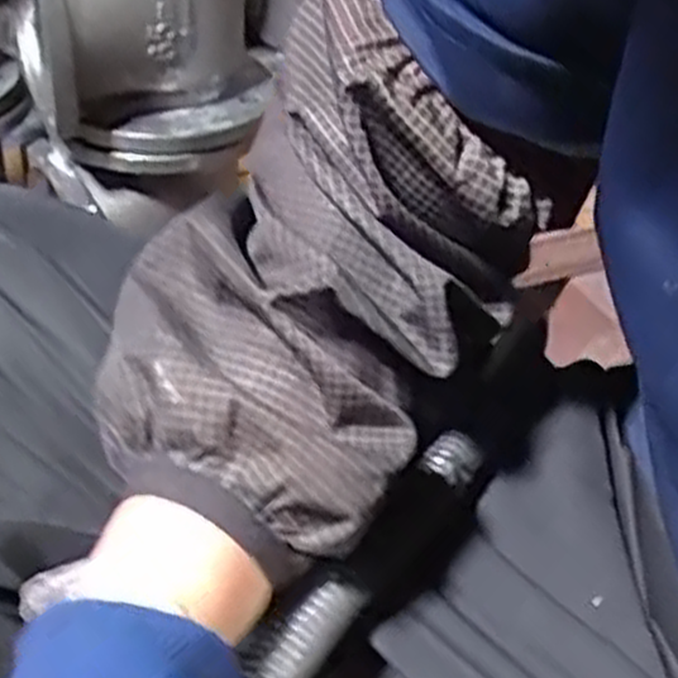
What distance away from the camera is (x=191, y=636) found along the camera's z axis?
0.262 meters

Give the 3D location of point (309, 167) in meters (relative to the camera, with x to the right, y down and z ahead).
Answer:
(-0.010, -0.055, 0.319)

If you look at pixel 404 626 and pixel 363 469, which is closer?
pixel 363 469

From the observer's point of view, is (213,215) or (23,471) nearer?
(213,215)

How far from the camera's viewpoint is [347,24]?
30.1cm

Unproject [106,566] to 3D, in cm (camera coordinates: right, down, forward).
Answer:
(-6.9, 6.7, 29.4)

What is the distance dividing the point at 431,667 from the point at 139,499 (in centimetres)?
11.6

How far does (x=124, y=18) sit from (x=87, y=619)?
0.493 m

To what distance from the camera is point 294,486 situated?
0.280 m

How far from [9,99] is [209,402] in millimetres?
553

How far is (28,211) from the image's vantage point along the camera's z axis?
15.57 inches

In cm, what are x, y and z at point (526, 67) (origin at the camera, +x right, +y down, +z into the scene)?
(5.0, -7.2, 26.6)

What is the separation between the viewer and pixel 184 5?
2.142 ft

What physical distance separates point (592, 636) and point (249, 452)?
13.4 centimetres

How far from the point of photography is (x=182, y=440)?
28.3cm

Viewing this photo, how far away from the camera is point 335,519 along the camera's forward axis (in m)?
0.290

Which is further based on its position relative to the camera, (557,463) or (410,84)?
(557,463)

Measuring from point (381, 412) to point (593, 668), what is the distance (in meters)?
0.108

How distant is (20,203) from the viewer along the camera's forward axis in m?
0.397

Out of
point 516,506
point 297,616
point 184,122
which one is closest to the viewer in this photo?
point 297,616

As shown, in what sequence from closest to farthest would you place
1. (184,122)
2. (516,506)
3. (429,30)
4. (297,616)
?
1. (429,30)
2. (297,616)
3. (516,506)
4. (184,122)

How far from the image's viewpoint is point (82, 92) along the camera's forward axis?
2.161 feet

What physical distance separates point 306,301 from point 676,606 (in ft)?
0.527
